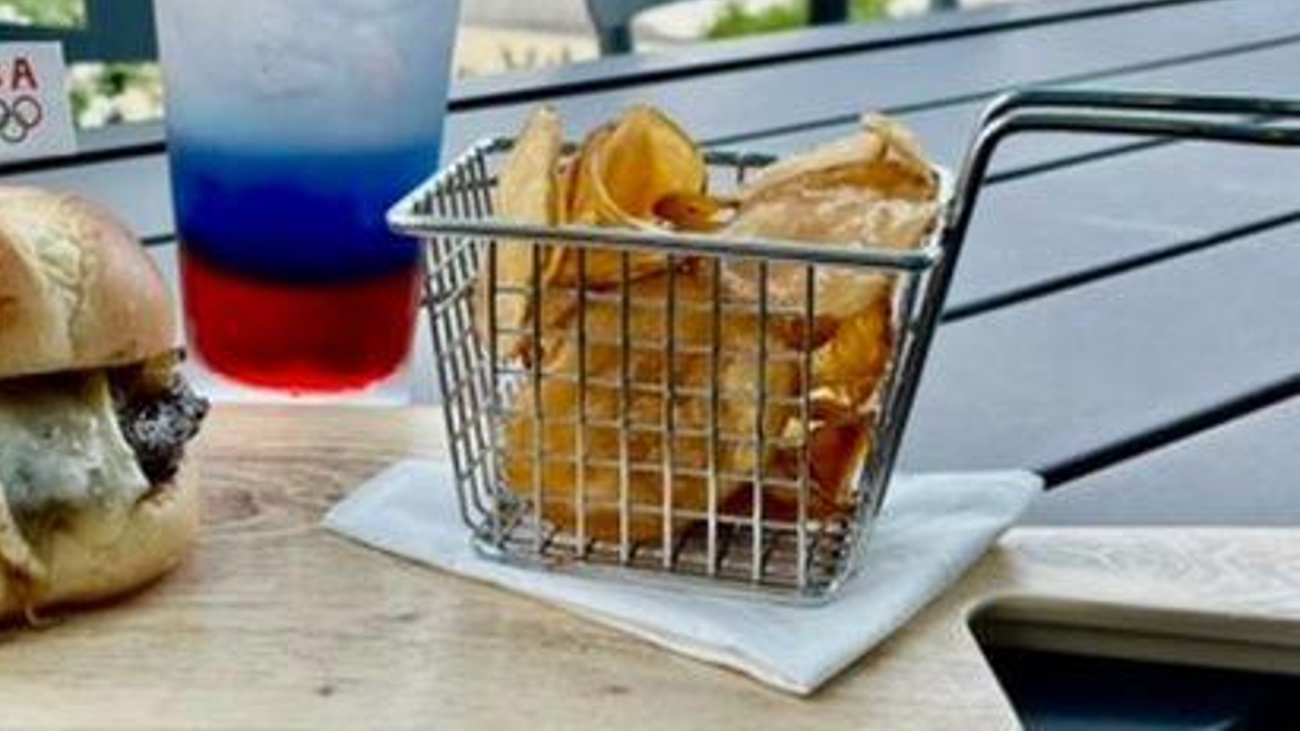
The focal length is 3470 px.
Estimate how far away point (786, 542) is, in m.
0.771
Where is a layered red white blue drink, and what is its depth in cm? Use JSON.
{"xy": [305, 102], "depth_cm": 87.4}
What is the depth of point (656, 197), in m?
0.787
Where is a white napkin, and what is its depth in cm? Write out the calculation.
Position in the image: (691, 606)
Endpoints: (330, 523), (1013, 523)
Span in pixels = 1013 - 330 = 683 px
Physical span ≈ 15.0 cm
Distance from the camera = focal length × physical span / span in pixels = 3470 × 15.0 / 683 = 76.2 cm
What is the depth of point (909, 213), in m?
0.753
